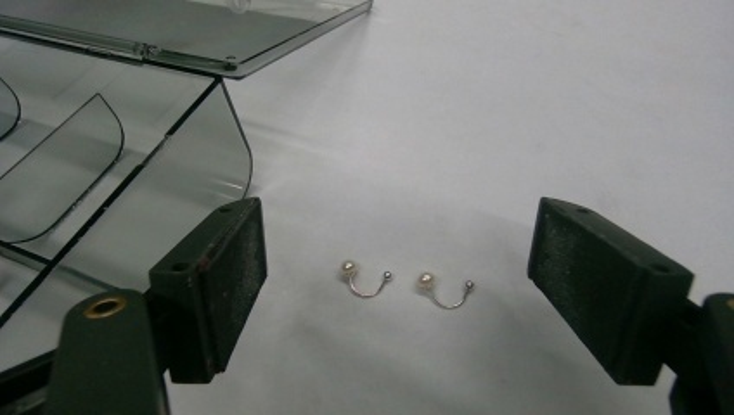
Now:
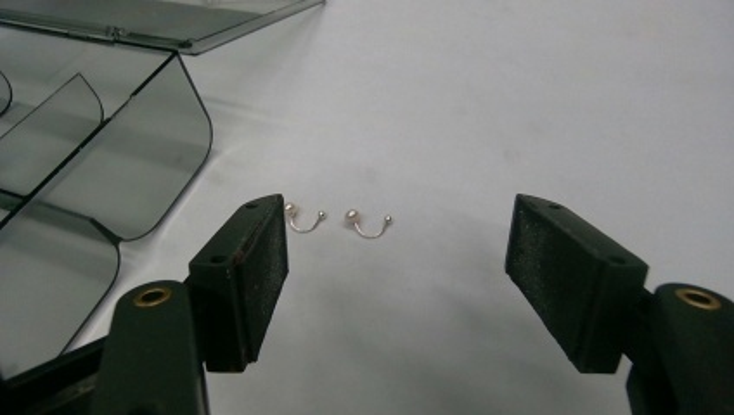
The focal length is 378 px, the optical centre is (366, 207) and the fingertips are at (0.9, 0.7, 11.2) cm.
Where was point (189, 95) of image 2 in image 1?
[230, 124]
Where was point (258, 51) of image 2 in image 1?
[298, 66]
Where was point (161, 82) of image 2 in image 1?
[202, 114]
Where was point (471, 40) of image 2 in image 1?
[543, 60]
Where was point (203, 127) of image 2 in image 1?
[242, 158]
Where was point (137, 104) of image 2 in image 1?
[178, 139]
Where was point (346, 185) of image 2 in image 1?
[414, 238]
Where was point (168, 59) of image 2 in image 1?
[211, 86]
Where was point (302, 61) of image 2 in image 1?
[348, 80]
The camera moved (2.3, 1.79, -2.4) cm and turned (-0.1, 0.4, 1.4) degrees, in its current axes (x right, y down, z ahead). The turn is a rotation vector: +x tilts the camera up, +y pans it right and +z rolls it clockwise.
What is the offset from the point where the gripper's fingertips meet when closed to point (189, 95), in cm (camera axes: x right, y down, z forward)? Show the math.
Same point in image 1: (230, 124)
Lens distortion: small
Without the rotation = (230, 124) rotated by (0.1, -0.4, -1.4) degrees = (225, 126)
Parallax in x = 225 − 189 = 36 px
Pixels from centre = 225 − 366 = -141 px
Depth = (focal length × move right − pixels from centre × move ahead) / parallax = (378 × 2.3 − (-141) × (-2.4)) / 36 = (869.4 − 338.4) / 36 = 531 / 36 = 14.8 cm
Right of the camera = (x − centre x) × depth / focal length = (189 − 366) × 14.8 / 378 = -6.9 cm
Down from the camera = (y − centre y) × depth / focal length = (95 − 207) × 14.8 / 378 = -4.4 cm
Offset = (right, down, depth) − fingertips = (-6.9, -4.4, 14.8) − (0.9, 0.7, 11.2) = (-7.8, -5.1, 3.6) cm
Is that point where the fingertips would close? no
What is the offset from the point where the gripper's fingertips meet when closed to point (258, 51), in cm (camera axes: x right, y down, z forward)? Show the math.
Same point in image 1: (298, 66)
Lens distortion: small
Without the rotation = (298, 66) rotated by (0.1, -0.4, -1.4) degrees = (292, 67)
Parallax in x = 292 − 258 = 34 px
Pixels from centre = 292 − 366 = -74 px
Depth = (focal length × move right − pixels from centre × move ahead) / parallax = (378 × 2.3 − (-74) × (-2.4)) / 34 = (869.4 − 177.6) / 34 = 691.8 / 34 = 20.3 cm
Right of the camera = (x − centre x) × depth / focal length = (258 − 366) × 20.3 / 378 = -5.8 cm
Down from the camera = (y − centre y) × depth / focal length = (51 − 207) × 20.3 / 378 = -8.4 cm
Offset = (right, down, depth) − fingertips = (-5.8, -8.4, 20.3) − (0.9, 0.7, 11.2) = (-6.7, -9.1, 9.1) cm
Is that point where the fingertips would close? no
